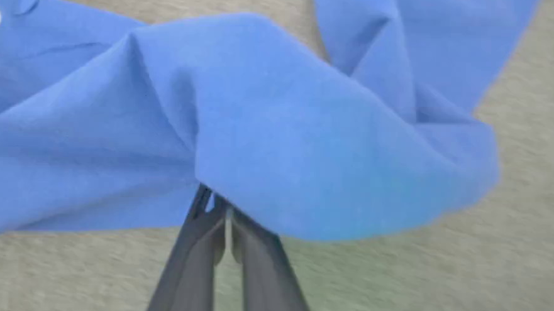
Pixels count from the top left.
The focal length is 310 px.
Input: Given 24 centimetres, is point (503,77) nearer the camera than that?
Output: Yes
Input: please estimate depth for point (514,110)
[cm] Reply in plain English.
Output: In camera coordinates, point (514,110) has a depth of 16 centimetres.
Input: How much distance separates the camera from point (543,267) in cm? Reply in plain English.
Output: Relative to the camera, point (543,267) sits at a depth of 15 centimetres.
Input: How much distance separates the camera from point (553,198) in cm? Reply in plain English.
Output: The camera sees point (553,198) at a depth of 16 centimetres.
